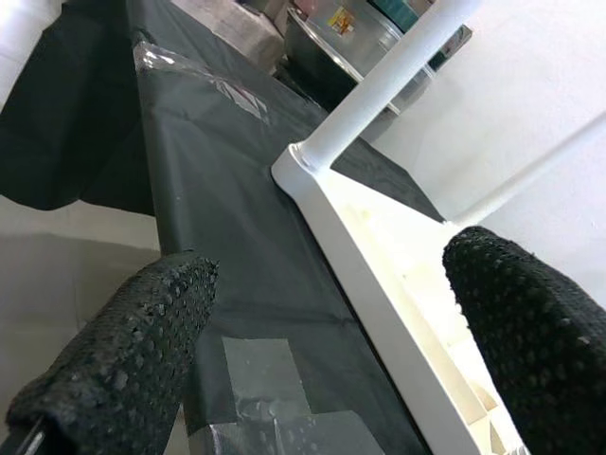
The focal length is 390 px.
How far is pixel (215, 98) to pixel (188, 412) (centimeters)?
37.4cm
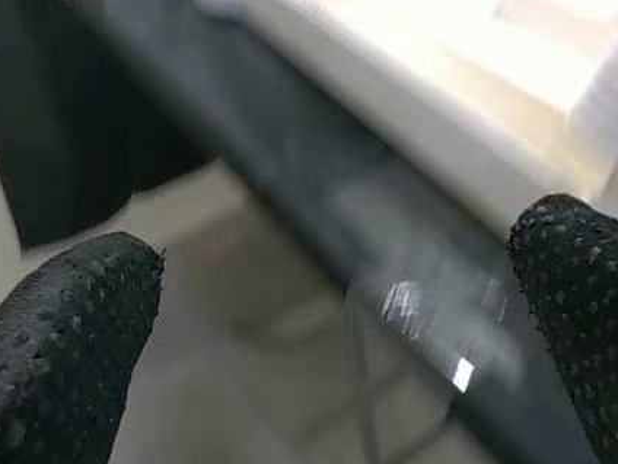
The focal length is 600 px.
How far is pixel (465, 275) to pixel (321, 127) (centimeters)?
11.8cm
